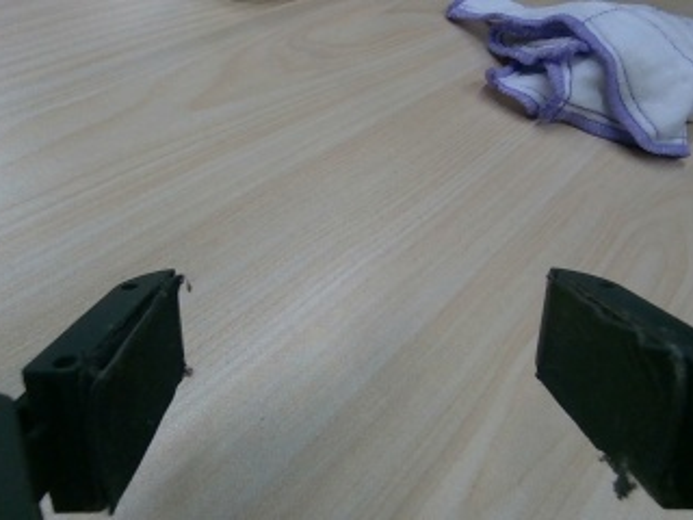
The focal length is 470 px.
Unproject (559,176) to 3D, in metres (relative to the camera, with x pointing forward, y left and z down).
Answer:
(0.225, -0.100, -0.039)

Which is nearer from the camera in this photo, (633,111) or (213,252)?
(213,252)

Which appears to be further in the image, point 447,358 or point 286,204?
point 286,204

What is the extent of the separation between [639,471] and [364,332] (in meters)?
0.09

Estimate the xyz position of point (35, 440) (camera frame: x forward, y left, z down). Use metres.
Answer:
(0.059, 0.041, 0.024)

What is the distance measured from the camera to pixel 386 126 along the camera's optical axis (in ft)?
0.72

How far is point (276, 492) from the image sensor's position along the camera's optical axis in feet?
0.39

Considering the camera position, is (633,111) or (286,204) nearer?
(286,204)

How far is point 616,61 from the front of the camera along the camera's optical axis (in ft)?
0.78

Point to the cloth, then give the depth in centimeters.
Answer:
(624, 68), 23.9 centimeters

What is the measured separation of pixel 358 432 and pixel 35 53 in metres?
0.21

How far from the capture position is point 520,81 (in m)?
0.24

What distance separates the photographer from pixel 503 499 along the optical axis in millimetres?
129

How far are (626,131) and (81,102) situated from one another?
0.26 metres

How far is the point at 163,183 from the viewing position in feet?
0.56

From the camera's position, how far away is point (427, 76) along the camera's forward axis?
0.25 meters

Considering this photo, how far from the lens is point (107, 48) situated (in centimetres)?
21.1

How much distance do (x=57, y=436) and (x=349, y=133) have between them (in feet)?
0.57
